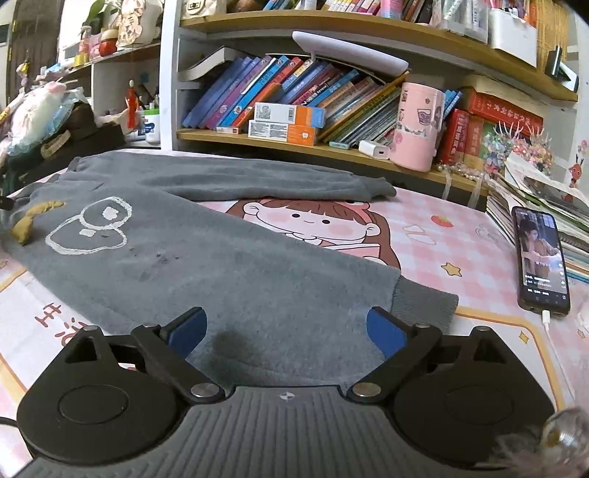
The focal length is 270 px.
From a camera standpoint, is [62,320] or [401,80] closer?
[62,320]

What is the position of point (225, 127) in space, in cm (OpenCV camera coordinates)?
(-13.6, -26.8, 58.1)

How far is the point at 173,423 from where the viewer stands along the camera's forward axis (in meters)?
0.043

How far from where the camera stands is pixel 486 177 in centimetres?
41.6

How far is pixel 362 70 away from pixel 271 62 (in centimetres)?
19.8

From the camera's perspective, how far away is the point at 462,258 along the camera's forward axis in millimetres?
275

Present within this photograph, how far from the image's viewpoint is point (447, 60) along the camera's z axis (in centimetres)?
41.7

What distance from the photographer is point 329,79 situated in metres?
0.490

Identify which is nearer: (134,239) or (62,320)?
(62,320)

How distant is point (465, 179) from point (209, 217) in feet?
1.627

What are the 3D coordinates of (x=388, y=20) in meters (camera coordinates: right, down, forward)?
(0.187, -0.406, 0.344)

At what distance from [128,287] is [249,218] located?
0.528 feet

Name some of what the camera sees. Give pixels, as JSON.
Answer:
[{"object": "phone", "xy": [541, 257]}]

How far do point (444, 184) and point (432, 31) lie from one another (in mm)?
299

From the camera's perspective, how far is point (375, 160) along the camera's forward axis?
1.586 ft

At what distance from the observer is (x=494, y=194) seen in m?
0.391

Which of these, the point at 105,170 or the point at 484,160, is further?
the point at 484,160

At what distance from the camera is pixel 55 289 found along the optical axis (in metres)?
0.170
